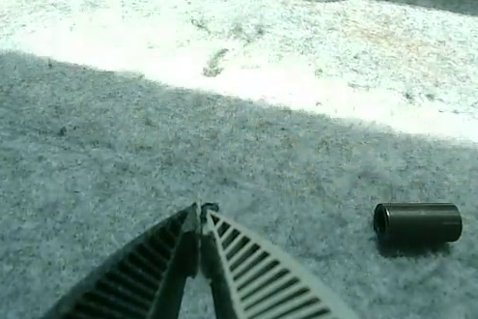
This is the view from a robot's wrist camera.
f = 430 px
### I'm about to grab the loose sleeve. How wide is it? Roughly is fine. Write numbers in words.
two centimetres

